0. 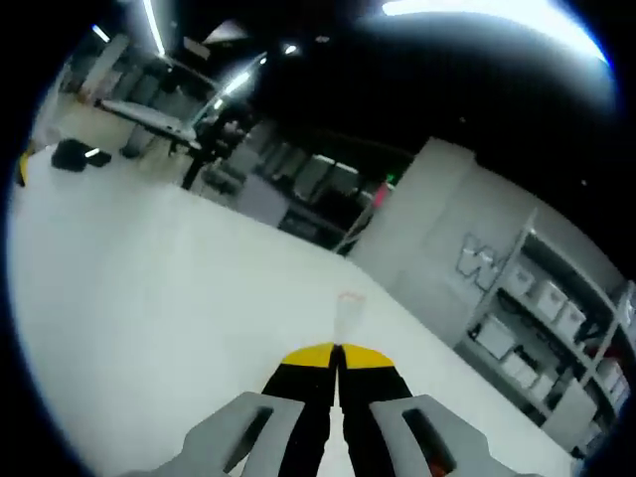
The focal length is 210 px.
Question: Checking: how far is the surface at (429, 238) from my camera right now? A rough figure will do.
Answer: 8 feet

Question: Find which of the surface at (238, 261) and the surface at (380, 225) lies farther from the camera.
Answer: the surface at (380, 225)

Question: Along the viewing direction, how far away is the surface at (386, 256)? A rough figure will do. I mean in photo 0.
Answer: 9 feet

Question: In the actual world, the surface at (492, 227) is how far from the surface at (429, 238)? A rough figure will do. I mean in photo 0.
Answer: 3 feet

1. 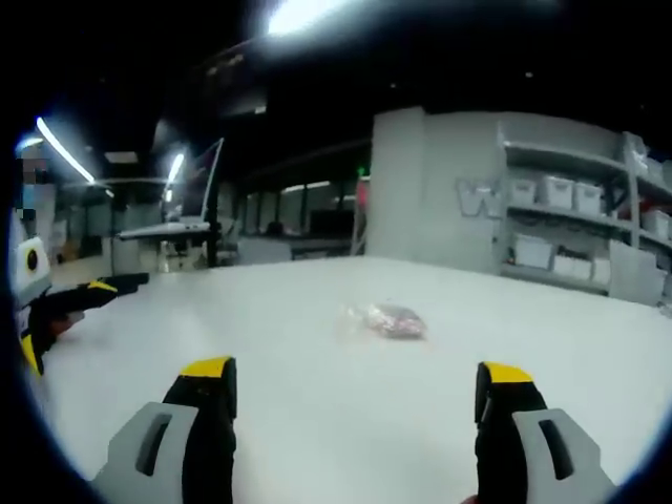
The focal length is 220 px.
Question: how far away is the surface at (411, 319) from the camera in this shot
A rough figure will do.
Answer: 1 foot

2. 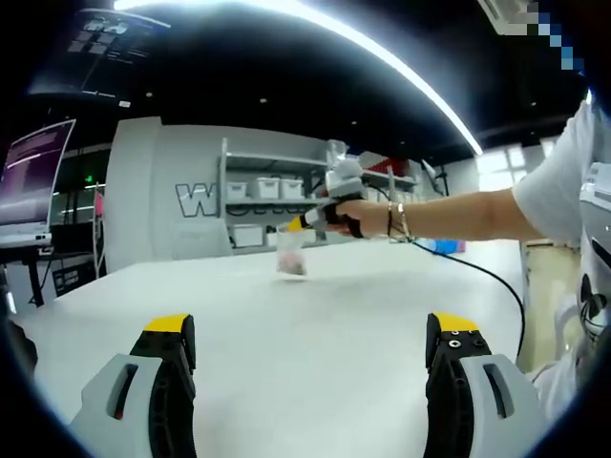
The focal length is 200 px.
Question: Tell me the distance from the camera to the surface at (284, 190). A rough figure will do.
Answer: 8 feet

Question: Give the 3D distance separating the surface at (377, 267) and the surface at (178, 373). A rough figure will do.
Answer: 2 feet

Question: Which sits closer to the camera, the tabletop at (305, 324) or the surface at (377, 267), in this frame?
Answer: the tabletop at (305, 324)

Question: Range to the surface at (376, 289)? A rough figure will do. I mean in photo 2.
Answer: 1 foot

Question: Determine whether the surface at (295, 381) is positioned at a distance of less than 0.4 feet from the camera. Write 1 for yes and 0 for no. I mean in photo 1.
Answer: 0

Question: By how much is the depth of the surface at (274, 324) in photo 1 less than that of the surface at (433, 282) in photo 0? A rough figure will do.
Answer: 6 feet

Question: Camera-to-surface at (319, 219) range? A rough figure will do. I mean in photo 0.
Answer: 8 feet

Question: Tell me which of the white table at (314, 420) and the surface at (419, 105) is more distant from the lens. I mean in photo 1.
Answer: the surface at (419, 105)

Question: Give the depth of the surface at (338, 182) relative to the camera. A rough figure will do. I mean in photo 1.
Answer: 12 feet

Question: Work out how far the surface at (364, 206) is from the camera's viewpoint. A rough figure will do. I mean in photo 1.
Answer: 10 feet

